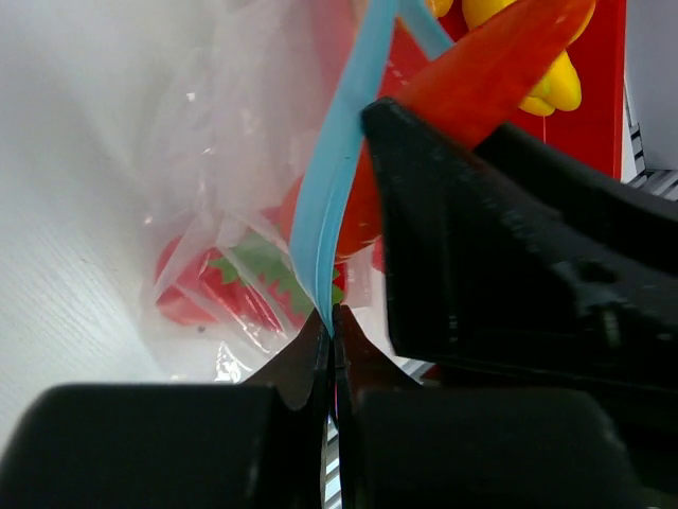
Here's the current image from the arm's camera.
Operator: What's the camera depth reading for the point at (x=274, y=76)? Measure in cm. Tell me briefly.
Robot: Roughly 32.7 centimeters.
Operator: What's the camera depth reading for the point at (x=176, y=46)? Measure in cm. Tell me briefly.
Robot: Roughly 29.6 centimeters.
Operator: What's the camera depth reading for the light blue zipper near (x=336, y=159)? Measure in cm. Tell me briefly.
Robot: Roughly 13.9 centimeters.
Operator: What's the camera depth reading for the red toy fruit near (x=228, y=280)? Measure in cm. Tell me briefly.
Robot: Roughly 34.1 centimeters.
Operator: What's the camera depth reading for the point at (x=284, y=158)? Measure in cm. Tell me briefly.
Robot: Roughly 33.8 centimeters.
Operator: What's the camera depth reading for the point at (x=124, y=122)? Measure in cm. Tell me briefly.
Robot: Roughly 29.3 centimeters.
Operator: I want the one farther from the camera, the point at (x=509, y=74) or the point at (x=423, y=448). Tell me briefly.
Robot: The point at (x=509, y=74).
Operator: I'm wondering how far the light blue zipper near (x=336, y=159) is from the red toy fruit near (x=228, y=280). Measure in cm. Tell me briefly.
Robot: I get 22.8 centimeters.
